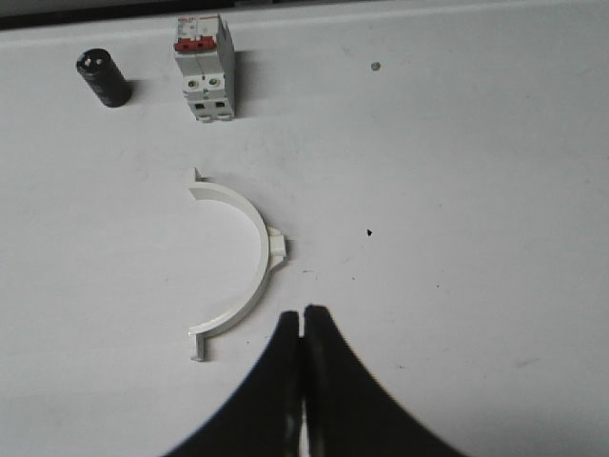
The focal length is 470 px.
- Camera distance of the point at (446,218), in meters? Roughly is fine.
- Around 0.37 meters.
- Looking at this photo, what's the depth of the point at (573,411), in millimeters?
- Approximately 307 millimeters.
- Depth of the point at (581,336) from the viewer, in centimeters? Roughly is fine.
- Looks like 33 centimeters.
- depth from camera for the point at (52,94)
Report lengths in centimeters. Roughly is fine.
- Looks like 45 centimeters.
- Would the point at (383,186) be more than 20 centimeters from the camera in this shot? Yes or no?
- yes
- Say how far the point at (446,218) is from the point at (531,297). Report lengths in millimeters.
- My estimate is 82 millimeters.
